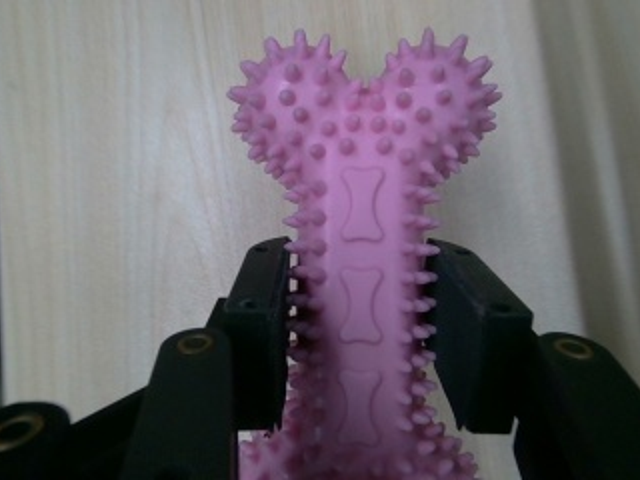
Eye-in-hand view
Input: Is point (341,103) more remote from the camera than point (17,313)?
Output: No.
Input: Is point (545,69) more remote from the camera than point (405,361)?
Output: Yes.
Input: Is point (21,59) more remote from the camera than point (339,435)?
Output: Yes.
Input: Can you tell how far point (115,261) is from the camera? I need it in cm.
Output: Approximately 15.1 cm.
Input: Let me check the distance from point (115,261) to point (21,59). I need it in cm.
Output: Approximately 8.8 cm.
